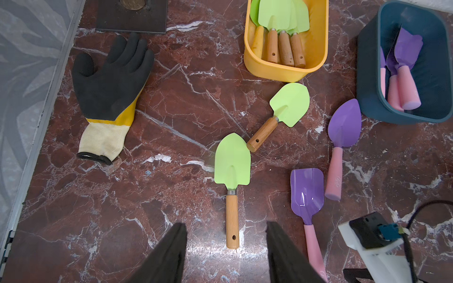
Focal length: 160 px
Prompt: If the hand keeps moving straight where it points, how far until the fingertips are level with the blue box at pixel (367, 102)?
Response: Close to 27.1 cm.

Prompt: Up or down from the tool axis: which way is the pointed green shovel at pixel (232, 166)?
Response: Move the gripper down.

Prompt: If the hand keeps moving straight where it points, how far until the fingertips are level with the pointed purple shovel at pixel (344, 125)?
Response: Close to 26.6 cm.

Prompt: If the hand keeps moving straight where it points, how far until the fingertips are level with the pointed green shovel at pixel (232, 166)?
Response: Close to 20.0 cm.

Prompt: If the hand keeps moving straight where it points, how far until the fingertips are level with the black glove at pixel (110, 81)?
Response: Close to 24.0 cm.

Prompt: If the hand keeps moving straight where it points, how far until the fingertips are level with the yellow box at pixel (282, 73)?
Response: Close to 27.2 cm.

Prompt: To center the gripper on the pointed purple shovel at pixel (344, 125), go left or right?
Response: The pointed purple shovel at pixel (344, 125)? right.

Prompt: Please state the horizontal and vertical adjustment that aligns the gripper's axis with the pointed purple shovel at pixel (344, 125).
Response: It's 26.5 cm right and 4.2 cm down.

